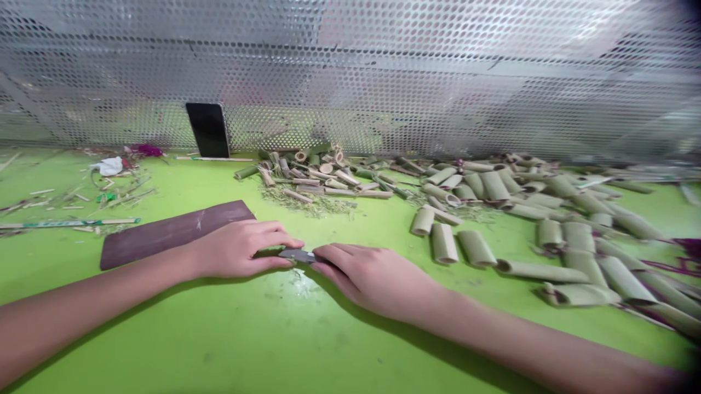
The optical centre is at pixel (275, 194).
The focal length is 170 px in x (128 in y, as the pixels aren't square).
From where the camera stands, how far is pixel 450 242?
26.2cm

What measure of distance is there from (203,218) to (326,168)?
28.2 centimetres

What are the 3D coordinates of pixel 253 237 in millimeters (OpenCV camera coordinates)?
(-26, 68, 208)

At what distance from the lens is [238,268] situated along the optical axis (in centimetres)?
20.0

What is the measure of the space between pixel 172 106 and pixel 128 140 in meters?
0.314

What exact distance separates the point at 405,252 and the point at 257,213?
249 mm

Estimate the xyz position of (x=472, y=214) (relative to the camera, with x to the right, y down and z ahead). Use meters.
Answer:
(0.384, 0.052, 0.338)

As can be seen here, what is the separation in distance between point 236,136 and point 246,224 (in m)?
0.449

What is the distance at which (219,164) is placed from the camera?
0.452 metres

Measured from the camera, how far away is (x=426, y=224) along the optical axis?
0.294 m

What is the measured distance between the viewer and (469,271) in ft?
0.818

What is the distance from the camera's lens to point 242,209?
32.5 centimetres

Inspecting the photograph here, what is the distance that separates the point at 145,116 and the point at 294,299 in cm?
86.5

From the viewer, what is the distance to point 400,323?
17.0cm

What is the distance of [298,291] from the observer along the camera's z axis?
21.6 cm

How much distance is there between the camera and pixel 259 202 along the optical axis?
1.125ft

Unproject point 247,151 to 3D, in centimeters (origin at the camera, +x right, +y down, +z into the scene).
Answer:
(-7.5, -15.8, 48.3)

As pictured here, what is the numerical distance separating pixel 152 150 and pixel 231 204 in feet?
1.017
